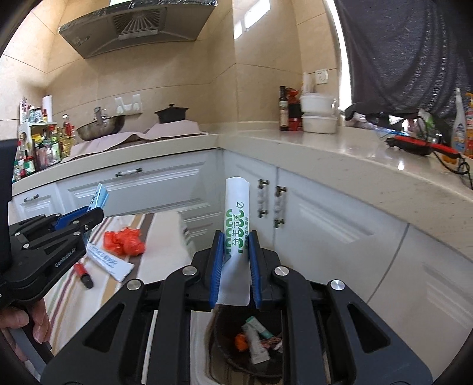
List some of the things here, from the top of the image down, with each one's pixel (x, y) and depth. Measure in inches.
1. dark glass bottle: [283, 102], 31.6 in
2. white plastic container: [314, 103], 28.0 in
3. black cooking pot: [171, 113], 34.6 in
4. white plastic container: [311, 123], 30.0 in
5. red plastic bag: [126, 241], 11.3 in

